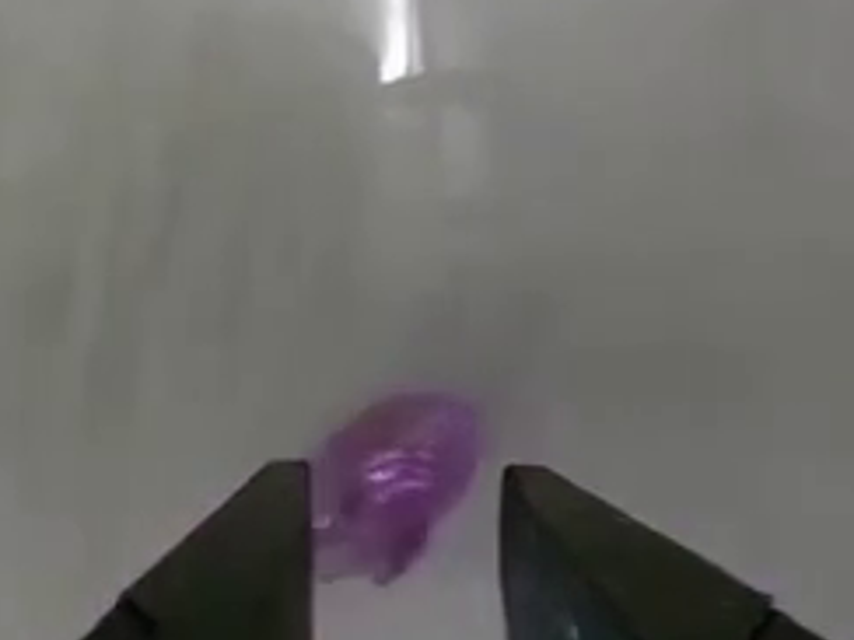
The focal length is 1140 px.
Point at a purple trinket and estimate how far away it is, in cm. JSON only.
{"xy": [393, 477], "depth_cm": 12.2}
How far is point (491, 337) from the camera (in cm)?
12.1
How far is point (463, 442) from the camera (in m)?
0.122
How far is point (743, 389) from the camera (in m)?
0.124
